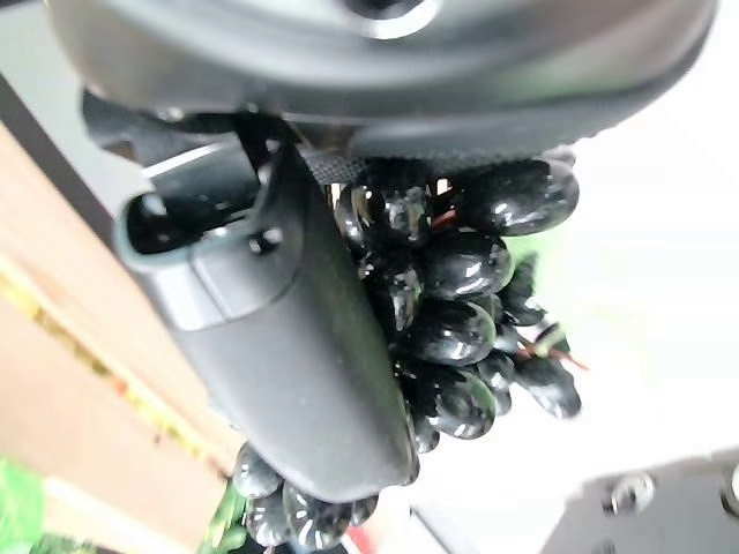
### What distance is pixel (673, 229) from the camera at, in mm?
Around 157 mm

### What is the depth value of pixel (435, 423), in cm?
Around 9.4 cm

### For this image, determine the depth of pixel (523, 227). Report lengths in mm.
Around 87 mm

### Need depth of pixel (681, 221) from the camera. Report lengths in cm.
Around 15.4 cm

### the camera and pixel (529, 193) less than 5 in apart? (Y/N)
Y

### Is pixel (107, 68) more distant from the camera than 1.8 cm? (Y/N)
Y

